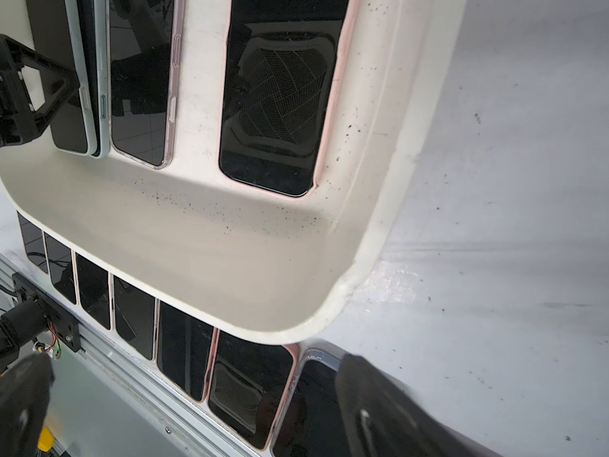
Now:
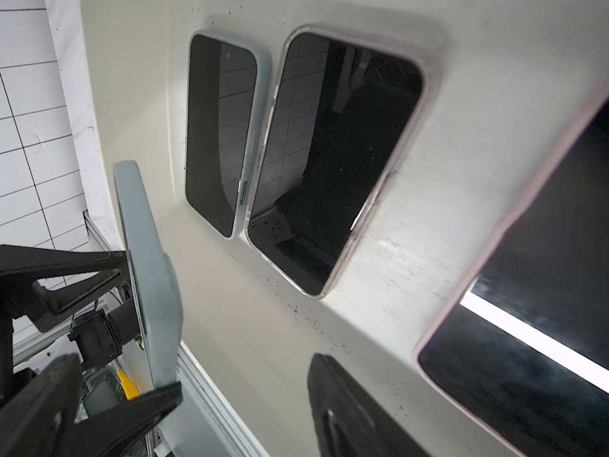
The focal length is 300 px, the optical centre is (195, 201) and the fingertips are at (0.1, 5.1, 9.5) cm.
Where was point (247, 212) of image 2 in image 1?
[109, 126]
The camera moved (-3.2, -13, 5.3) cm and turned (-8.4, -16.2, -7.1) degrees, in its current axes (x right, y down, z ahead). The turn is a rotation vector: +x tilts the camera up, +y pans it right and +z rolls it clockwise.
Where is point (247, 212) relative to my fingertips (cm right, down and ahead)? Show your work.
Match in image 1: (109, 126)
Lens distortion: small
Without the rotation = (109, 126) rotated by (8.4, 16.2, 7.1) degrees = (207, 76)
Parallax in y = 76 - 212 = -136 px
Pixels from centre = 76 - 201 = -125 px
Depth = (focal length * move down - pixels from centre * move ahead) / parallax = (300 * (-13) - (-125) * 5.3) / (-136) = (-3900 - (-662.5)) / (-136) = -3237.5 / (-136) = 23.8 cm
Right of the camera = (x - centre x) * depth / focal length = (247 - 195) * 23.8 / 300 = 4.1 cm
Down from the camera = (y - centre y) * depth / focal length = (212 - 201) * 23.8 / 300 = 0.9 cm
From the fingertips = (right, down, depth) - fingertips = (4.1, 0.9, 23.8) - (0.1, 5.1, 9.5) = (4.0, -4.2, 14.3) cm
Between the fingers? no
